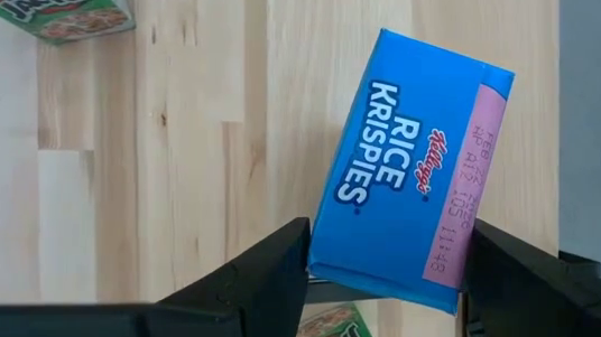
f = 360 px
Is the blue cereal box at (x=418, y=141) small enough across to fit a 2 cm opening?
No.
